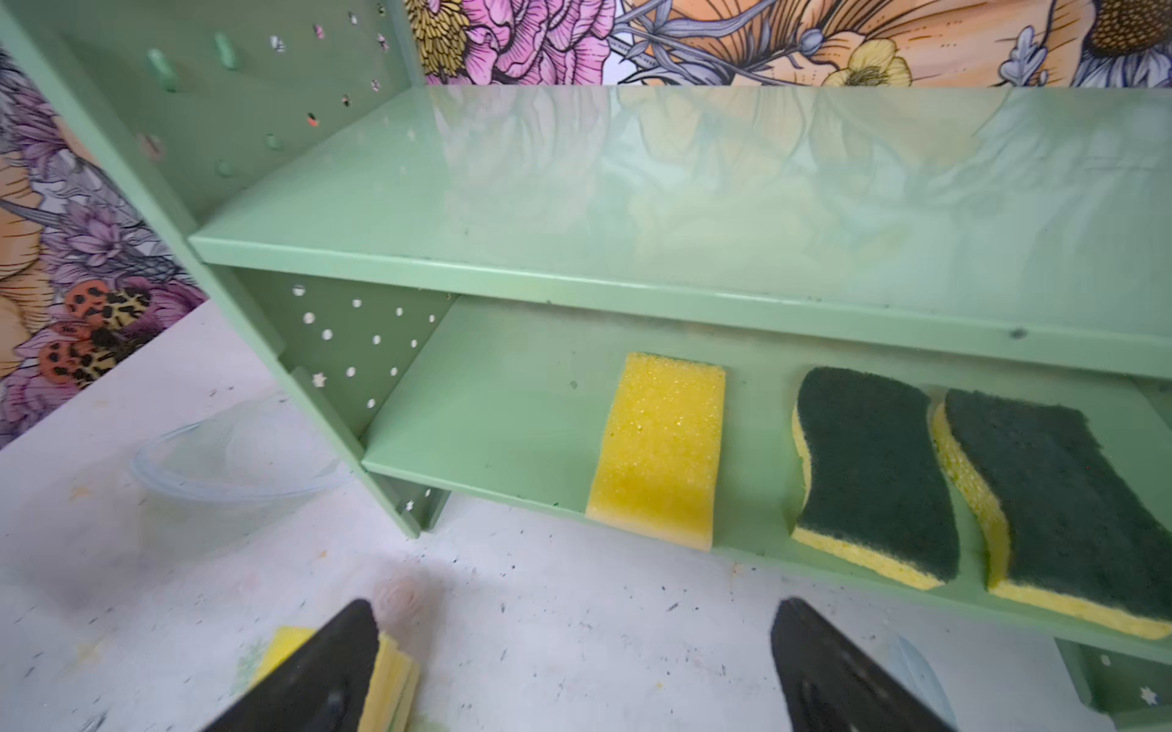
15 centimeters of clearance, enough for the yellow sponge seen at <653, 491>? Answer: Yes
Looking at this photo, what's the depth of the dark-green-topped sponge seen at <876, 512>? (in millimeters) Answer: 206 millimeters
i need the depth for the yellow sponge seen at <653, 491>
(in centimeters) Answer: 22.3 centimeters
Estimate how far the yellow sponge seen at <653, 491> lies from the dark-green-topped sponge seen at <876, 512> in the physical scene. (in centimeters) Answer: 11.1 centimeters
